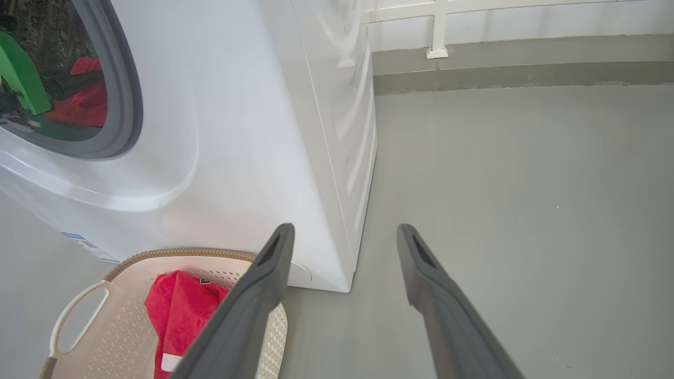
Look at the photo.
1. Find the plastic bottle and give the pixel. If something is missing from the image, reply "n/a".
n/a
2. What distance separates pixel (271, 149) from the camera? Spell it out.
Eight inches
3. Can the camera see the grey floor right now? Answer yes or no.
Yes
